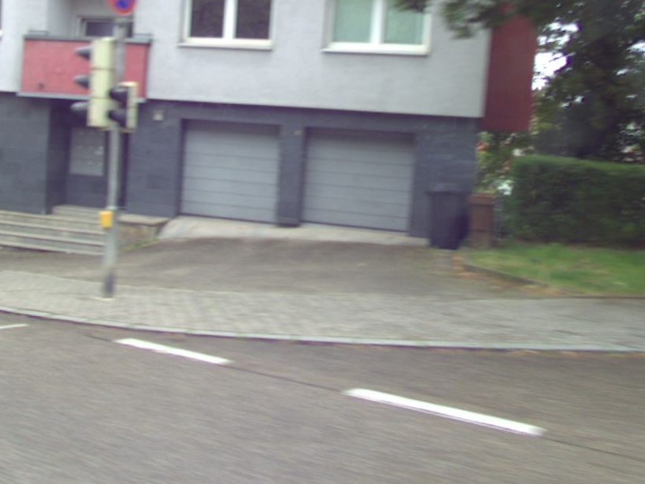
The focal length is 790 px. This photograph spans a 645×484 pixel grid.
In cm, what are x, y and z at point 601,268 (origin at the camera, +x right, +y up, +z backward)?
(399, -36, -1227)

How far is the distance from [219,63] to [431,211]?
5003mm

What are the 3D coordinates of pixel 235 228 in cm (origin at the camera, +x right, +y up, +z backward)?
(-174, 26, -1559)

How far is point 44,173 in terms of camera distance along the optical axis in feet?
53.8

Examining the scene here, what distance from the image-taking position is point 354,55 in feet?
48.8

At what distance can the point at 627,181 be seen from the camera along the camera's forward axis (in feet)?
46.0

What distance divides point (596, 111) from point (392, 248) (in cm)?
1104

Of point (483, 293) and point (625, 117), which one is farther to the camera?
point (625, 117)

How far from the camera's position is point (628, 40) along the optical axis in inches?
890

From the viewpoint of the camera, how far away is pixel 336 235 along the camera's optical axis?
1510 centimetres

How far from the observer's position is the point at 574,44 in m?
23.2

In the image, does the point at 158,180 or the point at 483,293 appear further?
the point at 158,180

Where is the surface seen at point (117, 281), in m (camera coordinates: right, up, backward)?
(-2.77, -0.53, -10.45)

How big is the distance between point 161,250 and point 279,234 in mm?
2265

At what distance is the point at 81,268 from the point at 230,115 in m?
4.42

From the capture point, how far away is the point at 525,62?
16041 mm

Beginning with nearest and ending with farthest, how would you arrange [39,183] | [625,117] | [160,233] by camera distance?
1. [160,233]
2. [39,183]
3. [625,117]

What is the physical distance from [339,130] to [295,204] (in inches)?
66.0

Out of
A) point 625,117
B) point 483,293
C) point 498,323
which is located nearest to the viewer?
point 498,323

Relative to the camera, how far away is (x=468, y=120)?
1489 centimetres

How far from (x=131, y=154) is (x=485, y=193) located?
23.2 ft

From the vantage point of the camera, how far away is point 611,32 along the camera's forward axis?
21579mm
